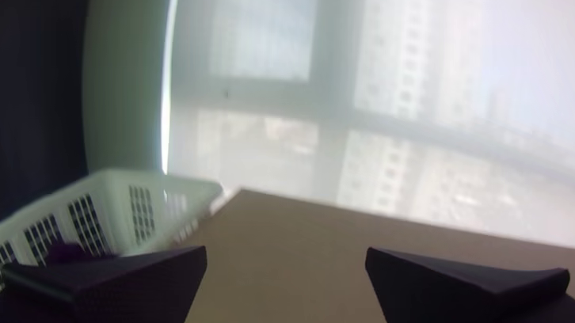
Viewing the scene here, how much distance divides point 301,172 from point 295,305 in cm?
53.3

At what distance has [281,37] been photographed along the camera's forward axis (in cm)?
70.0

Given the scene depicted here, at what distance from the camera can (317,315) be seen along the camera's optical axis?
274 mm

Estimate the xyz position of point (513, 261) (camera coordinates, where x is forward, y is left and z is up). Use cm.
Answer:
(35.7, -42.9, -17.6)

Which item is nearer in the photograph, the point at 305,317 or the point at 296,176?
the point at 305,317

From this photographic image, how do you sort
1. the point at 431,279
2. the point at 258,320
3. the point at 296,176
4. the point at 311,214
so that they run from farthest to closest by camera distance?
the point at 296,176
the point at 311,214
the point at 258,320
the point at 431,279

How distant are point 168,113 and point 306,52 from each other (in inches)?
20.12

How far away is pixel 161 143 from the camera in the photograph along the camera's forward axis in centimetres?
92.5

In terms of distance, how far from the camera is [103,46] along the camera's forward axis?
2.928ft

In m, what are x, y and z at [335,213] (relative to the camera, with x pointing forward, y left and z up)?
(0.494, -0.089, -0.095)

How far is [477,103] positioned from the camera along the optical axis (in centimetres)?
60.2

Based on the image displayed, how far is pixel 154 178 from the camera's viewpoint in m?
0.645

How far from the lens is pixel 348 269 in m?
0.352

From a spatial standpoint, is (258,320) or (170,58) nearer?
(258,320)

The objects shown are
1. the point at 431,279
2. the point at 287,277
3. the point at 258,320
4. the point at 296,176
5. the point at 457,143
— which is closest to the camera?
the point at 431,279

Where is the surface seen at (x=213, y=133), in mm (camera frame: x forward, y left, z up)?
(846, 235, 92)

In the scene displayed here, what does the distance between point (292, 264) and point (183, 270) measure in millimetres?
300

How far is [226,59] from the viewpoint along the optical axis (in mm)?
764

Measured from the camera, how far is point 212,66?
783mm

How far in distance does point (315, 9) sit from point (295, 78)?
0.204 meters

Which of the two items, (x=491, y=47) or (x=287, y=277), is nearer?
(x=287, y=277)

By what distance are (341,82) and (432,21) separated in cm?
30.6

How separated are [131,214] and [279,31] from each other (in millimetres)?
659
